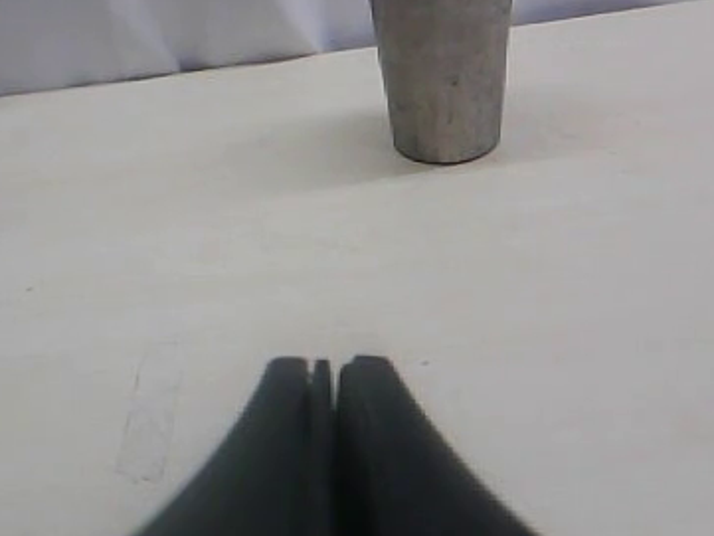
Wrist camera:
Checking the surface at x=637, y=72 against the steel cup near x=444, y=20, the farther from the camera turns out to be the surface at x=637, y=72.
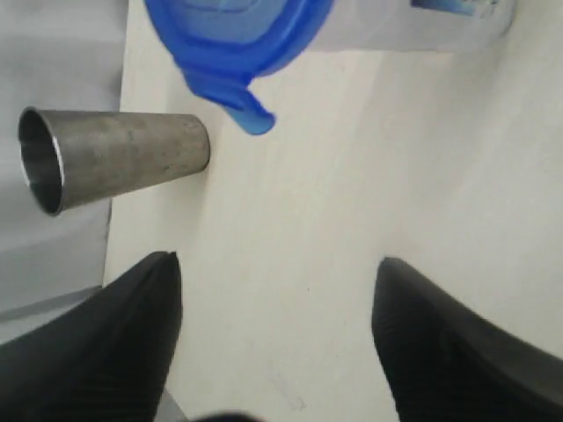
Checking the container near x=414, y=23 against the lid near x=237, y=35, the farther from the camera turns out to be the container.
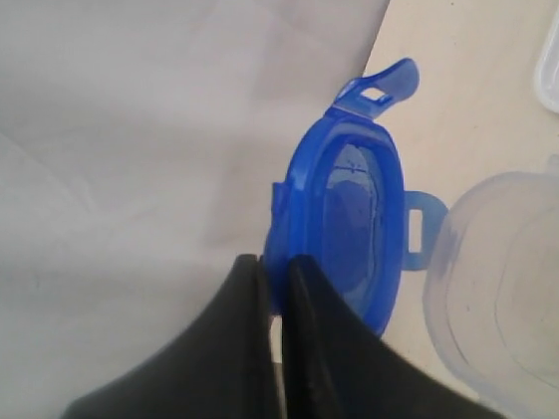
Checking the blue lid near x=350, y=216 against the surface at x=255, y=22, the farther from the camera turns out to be the surface at x=255, y=22.
